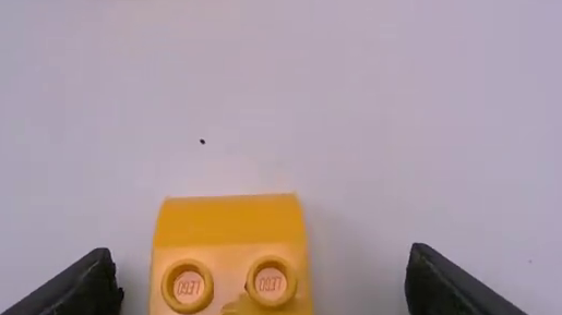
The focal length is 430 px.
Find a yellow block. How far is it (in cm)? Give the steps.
Location: (229, 294)
Edge pixels: (150, 282), (310, 282)
Apparent span = 310 - 150 = 160 px
Physical span ≈ 3.1 cm
Depth = focal length * physical span / apparent span = 430 * 3.1 / 160 = 8.3 cm
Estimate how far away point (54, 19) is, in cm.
14.3
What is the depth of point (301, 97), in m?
0.13
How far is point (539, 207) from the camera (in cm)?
11.3
